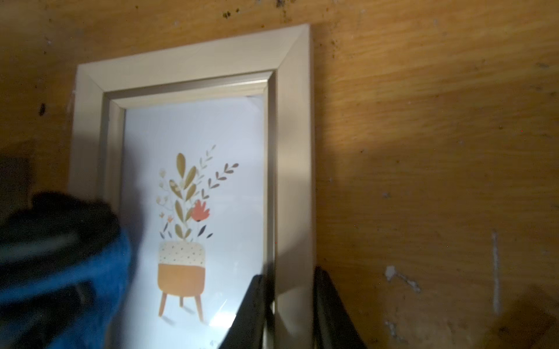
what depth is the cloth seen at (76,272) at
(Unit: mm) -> 83 millimetres
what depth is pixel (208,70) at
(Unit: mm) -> 103 millimetres
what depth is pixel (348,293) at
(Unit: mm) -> 95 millimetres
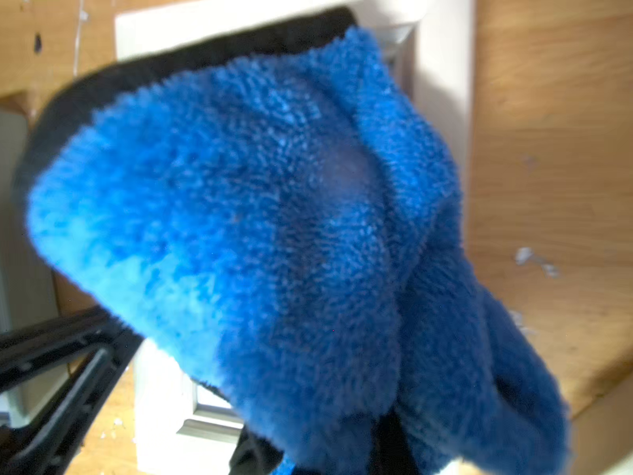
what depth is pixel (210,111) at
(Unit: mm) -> 55 millimetres
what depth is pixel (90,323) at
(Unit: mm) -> 111 millimetres
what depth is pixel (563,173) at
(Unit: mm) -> 91 millimetres
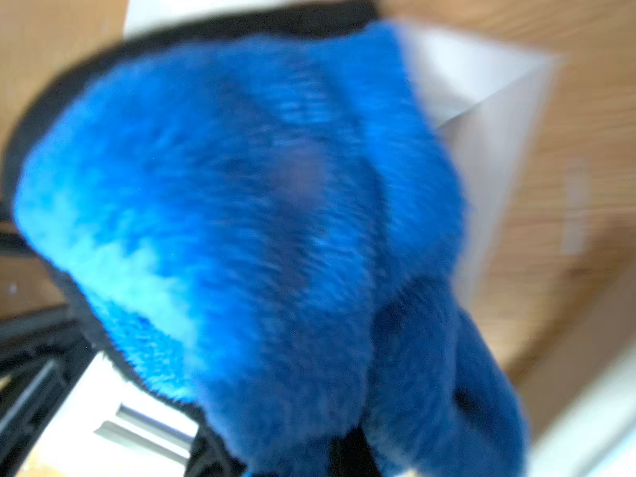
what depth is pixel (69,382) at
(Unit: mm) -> 94 millimetres
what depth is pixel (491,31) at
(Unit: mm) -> 101 millimetres
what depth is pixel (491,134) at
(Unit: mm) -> 103 millimetres
